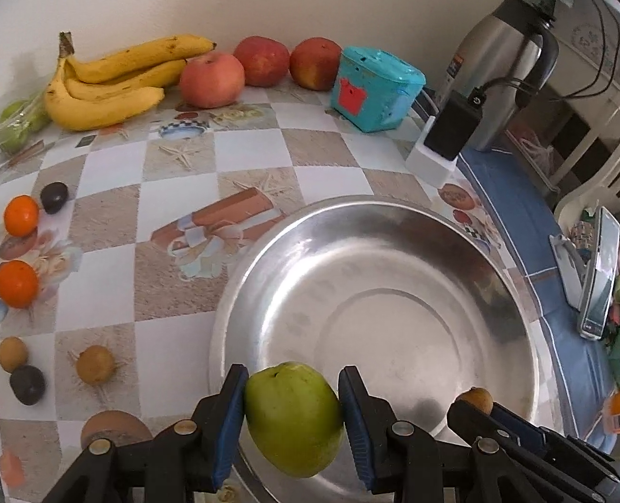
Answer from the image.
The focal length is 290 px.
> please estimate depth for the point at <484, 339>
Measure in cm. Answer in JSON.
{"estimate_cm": 20.2}
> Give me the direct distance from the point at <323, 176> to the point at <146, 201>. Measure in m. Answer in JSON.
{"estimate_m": 0.153}
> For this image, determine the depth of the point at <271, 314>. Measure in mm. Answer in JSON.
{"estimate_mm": 176}
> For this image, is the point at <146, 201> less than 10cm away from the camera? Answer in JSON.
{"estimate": false}
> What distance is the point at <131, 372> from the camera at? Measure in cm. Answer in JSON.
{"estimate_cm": 14.2}
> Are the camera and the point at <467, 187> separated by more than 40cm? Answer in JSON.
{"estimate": false}
